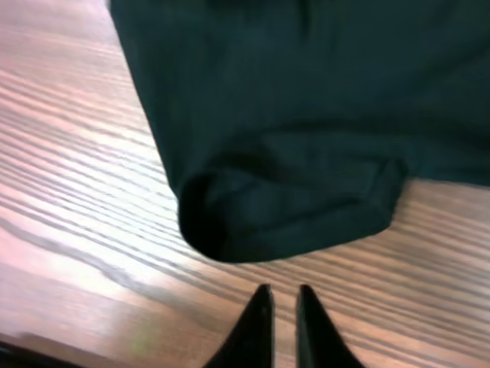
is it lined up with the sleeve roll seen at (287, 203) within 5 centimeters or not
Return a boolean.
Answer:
true
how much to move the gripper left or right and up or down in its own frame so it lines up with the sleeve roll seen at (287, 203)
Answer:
The gripper should go 0.1 centimeters to the right and 3.0 centimeters down.
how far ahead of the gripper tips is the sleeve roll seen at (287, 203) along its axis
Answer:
Estimated 10.9 centimeters.
